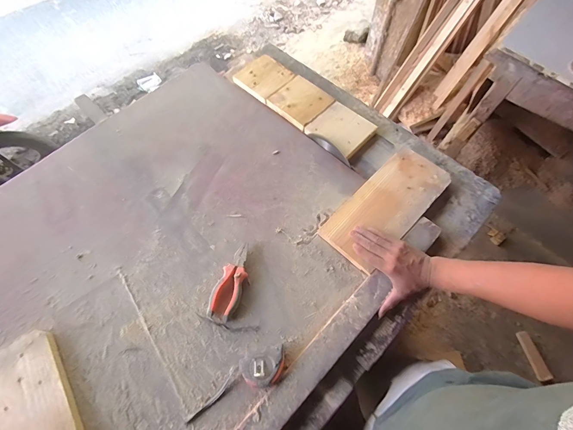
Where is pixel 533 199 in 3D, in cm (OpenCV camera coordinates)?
(139.4, -8.9, 173.9)

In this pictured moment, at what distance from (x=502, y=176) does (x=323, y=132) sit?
1.555 m

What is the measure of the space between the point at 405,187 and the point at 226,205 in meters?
0.421

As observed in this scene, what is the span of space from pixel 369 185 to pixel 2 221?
2.871 feet

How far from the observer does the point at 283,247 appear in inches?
26.85

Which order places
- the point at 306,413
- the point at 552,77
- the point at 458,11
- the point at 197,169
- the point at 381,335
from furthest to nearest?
the point at 458,11 → the point at 552,77 → the point at 197,169 → the point at 381,335 → the point at 306,413

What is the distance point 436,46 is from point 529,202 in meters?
1.013

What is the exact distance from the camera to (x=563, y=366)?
1.340m

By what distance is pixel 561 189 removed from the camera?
5.568 feet

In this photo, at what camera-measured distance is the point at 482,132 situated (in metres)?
1.838

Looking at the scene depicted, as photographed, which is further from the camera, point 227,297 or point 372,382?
point 372,382

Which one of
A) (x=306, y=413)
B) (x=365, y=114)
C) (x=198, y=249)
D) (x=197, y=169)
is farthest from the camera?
(x=365, y=114)

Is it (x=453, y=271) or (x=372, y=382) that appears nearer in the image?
(x=453, y=271)

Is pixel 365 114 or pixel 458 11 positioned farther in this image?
pixel 458 11

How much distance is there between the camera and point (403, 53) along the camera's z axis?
1788mm

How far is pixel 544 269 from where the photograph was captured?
1.477ft

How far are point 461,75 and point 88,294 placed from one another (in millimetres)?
2008

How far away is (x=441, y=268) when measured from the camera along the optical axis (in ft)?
1.864

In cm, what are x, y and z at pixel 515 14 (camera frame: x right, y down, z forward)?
(99.4, -86.9, 133.8)

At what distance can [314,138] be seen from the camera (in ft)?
2.665

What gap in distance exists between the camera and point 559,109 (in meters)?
1.117

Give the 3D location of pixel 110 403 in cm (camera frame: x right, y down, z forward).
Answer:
(-31.5, 33.7, 55.1)

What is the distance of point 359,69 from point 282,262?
2.002 m
